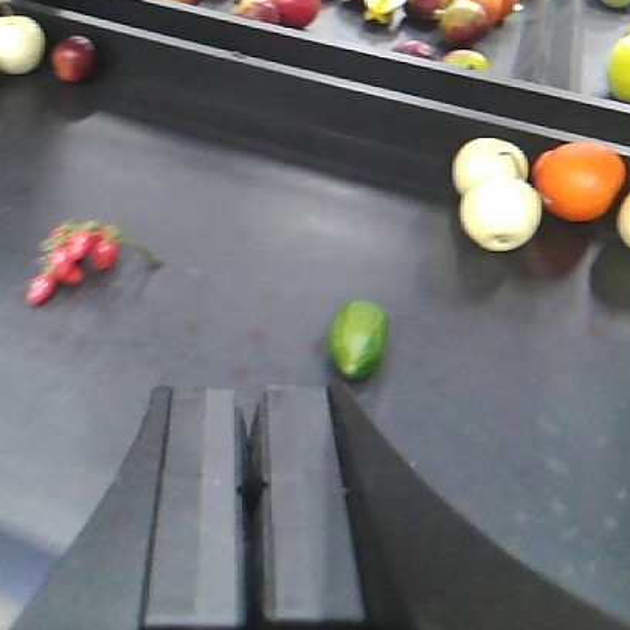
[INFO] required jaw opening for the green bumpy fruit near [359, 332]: 5 cm.
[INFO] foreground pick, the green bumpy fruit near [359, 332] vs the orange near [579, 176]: The green bumpy fruit.
